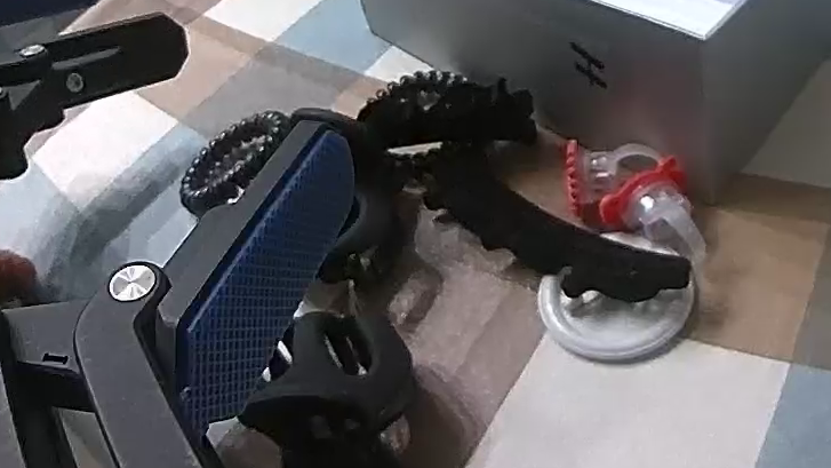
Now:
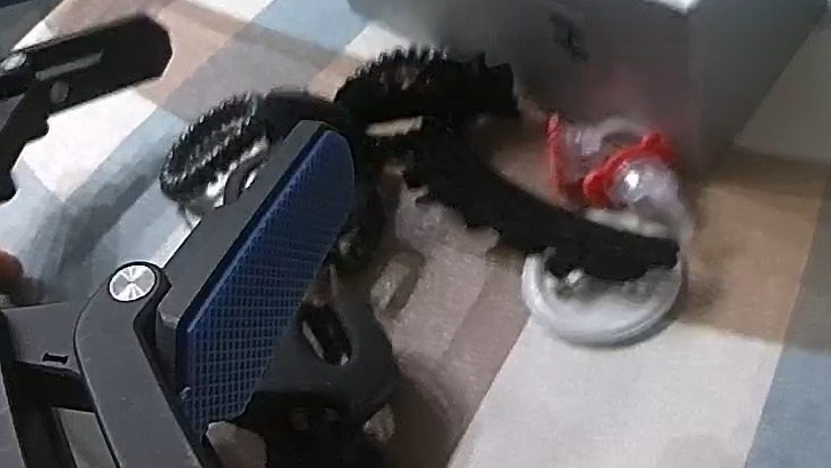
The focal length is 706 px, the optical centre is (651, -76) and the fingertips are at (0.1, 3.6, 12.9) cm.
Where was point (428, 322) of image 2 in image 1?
[444, 336]
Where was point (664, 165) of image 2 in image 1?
[677, 189]
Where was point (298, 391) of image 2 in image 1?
[315, 399]
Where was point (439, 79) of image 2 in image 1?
[459, 103]
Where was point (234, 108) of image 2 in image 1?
[256, 125]
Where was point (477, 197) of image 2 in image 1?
[494, 216]
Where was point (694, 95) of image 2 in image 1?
[706, 123]
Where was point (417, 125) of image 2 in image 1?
[437, 148]
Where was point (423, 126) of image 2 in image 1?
[442, 149]
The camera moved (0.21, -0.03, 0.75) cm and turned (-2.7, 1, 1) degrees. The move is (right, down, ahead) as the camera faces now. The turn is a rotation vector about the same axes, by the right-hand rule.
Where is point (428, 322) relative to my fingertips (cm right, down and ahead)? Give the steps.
Match in image 1: (444, 336)
Lens distortion: too large to triangulate
Estimated depth ≈ 16.1 cm
Right of the camera ≈ -6.0 cm
Down from the camera ≈ 10.7 cm
From the fingertips = (right, down, depth) - fingertips = (-6.0, 10.7, 16.1) - (0.1, 3.6, 12.9) = (-6.1, 7.1, 3.2) cm
If I closed now, would that point be between the fingertips? no
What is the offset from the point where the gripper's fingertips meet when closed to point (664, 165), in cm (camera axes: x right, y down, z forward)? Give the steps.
Match in image 1: (677, 189)
Lens distortion: too large to triangulate
Estimated depth ≈ 19.1 cm
Right of the camera ≈ 0.4 cm
Down from the camera ≈ 6.8 cm
From the fingertips = (right, down, depth) - fingertips = (0.4, 6.8, 19.1) - (0.1, 3.6, 12.9) = (0.3, 3.2, 6.2) cm
If I closed now, would that point be between the fingertips? no
